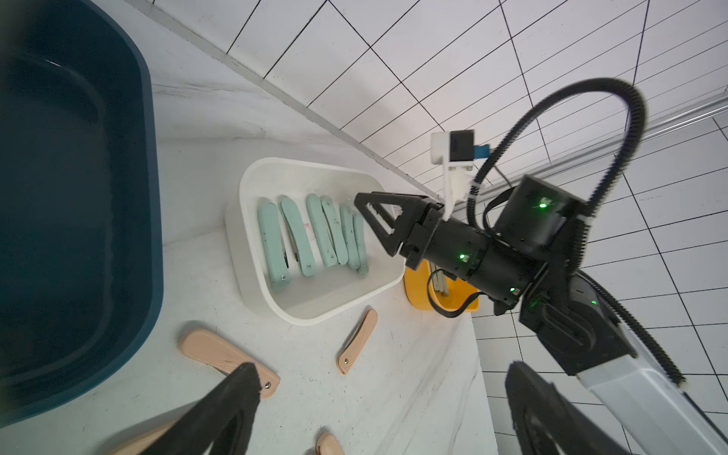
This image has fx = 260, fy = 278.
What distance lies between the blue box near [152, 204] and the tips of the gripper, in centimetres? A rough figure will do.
18 centimetres.
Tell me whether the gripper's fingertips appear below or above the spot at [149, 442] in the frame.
Above.
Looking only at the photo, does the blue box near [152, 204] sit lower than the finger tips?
No.
